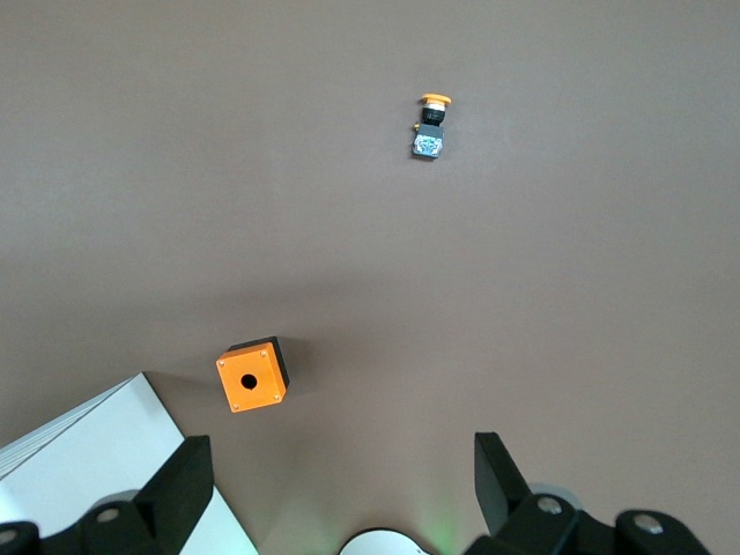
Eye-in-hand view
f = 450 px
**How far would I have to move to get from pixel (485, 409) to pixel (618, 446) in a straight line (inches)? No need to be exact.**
8 in

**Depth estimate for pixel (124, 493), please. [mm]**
492 mm

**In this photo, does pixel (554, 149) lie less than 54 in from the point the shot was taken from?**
Yep

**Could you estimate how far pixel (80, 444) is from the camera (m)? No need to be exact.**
0.49 m

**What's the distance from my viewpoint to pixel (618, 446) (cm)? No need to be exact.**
68 cm

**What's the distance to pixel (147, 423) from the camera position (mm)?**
608 mm

